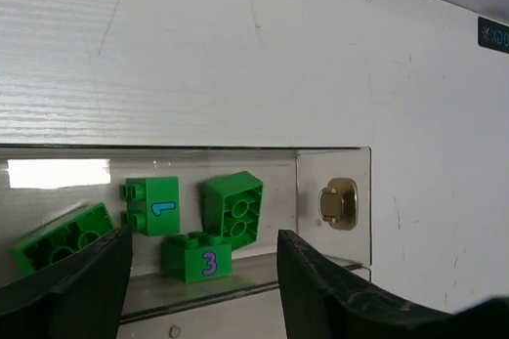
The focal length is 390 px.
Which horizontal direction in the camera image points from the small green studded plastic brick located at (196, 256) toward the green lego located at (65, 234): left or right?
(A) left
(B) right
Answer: (A)
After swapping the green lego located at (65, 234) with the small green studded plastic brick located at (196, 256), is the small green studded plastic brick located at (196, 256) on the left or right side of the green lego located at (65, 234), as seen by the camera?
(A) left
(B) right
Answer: (A)
